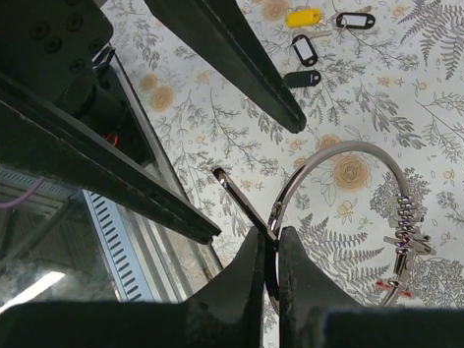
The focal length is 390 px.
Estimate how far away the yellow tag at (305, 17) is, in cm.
52.0
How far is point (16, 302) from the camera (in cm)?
52.6
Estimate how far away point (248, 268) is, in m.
0.099
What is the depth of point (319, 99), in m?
0.464
